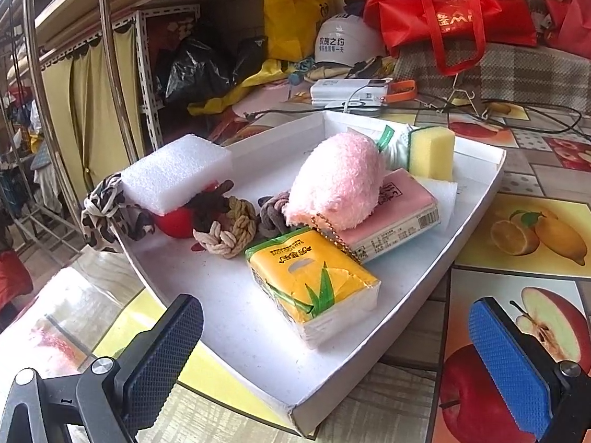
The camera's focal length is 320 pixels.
1. Reading this photo right to left, which comes first, the pink plush toy or the yellow sponge?
the yellow sponge
2. Suppose I flip the picture like a mirror. Where does the white foam block @ (175, 173) land relative to the yellow tissue pack @ (311, 280): left or right?
right
3. Does reaching the yellow sponge with the camera take a longer move than reaching the yellow tissue pack @ (311, 280)?
yes
4. Would it be wrong to say the yellow sponge is in the right half of the picture?
no
5. Which way, right or left in the camera view, would the white foam block @ (175, 173) need to slide to close the horizontal gap with the pink tissue pack @ (405, 210)?
right
